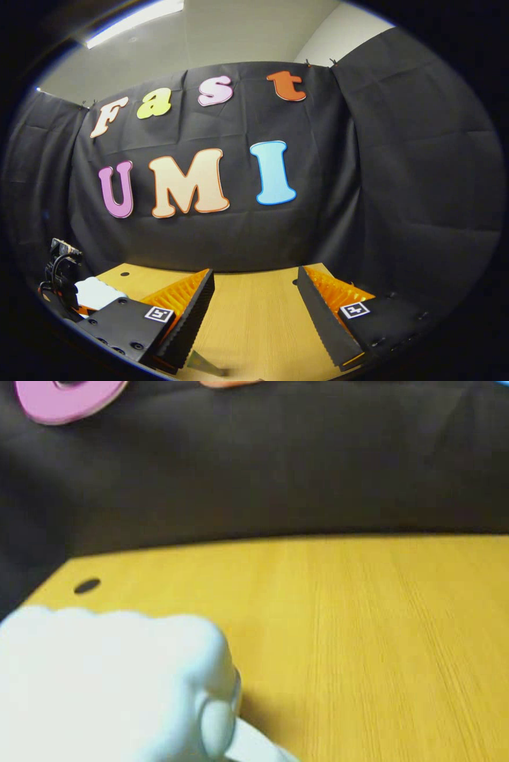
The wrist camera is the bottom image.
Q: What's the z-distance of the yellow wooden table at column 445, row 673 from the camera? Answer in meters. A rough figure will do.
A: 0.31
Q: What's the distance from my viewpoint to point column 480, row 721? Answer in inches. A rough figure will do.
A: 10
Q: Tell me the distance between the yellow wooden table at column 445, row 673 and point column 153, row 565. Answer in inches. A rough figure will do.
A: 20
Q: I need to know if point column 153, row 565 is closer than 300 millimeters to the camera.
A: No.
